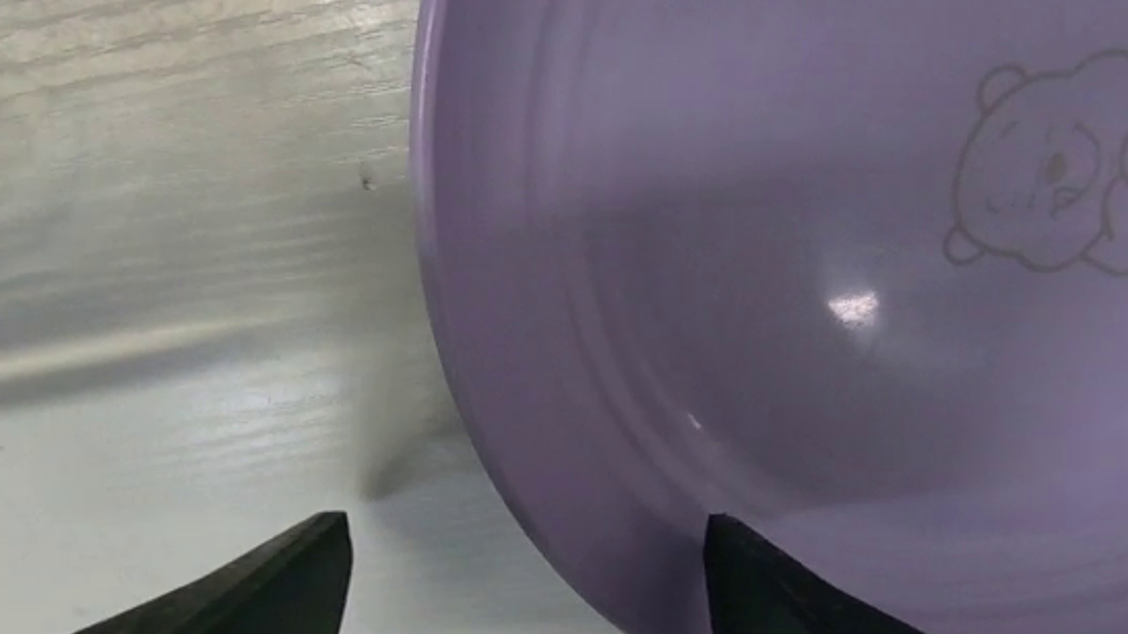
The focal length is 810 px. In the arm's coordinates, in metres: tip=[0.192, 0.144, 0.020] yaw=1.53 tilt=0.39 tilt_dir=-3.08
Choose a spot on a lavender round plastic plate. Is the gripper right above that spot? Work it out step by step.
Lavender round plastic plate: pixel (810, 236)
Where the gripper would land: (528, 503)
Error right in the image ≈ 0.047 m
Error up in the image ≈ 0.053 m
Image right, in the arm's axes = (cos(yaw), sin(yaw)) = (cos(1.53), sin(1.53)) = (0.041, 0.999)
Image up, in the arm's axes = (-sin(yaw), cos(yaw)) = (-0.999, 0.041)
Move = error right * image right + error up * image up = 0.047 * (0.041, 0.999) + 0.053 * (-0.999, 0.041) = (-0.051, 0.049) m
New position = tip + move = (0.192, 0.144) + (-0.051, 0.049) = (0.141, 0.193) m
Distance to move = sqrt((-0.051)^2 + 0.049^2) = 0.071 m
Lined up (within 0.02 m)? 0.071 >= 0.02, so no
